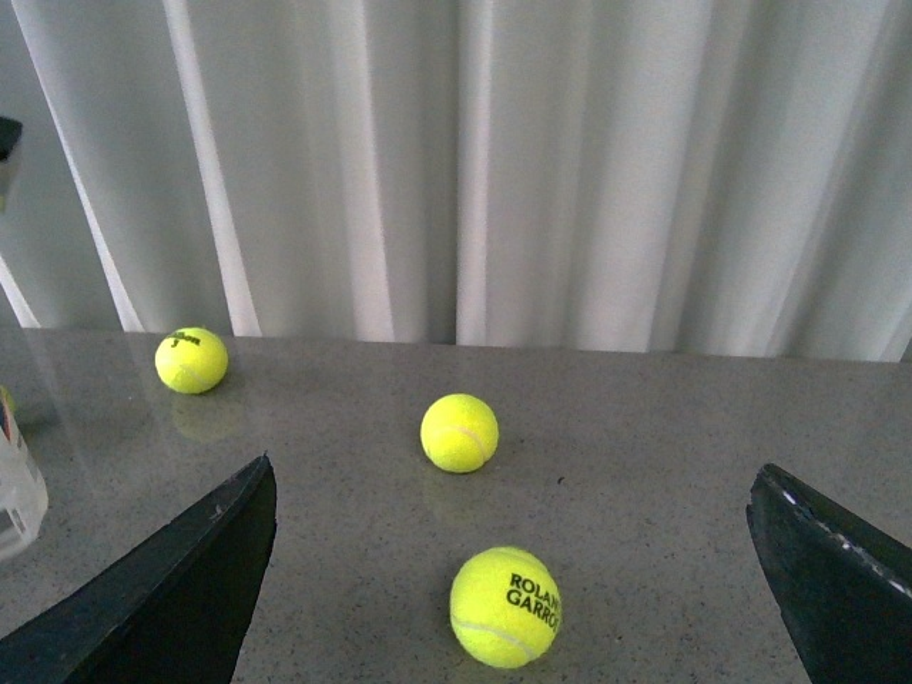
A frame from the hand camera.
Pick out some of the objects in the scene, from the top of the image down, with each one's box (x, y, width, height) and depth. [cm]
yellow tennis ball: [155, 328, 73, 65], 56.2 cm
yellow tennis ball: [420, 393, 79, 80], 47.5 cm
yellow tennis ball: [450, 547, 111, 121], 32.5 cm

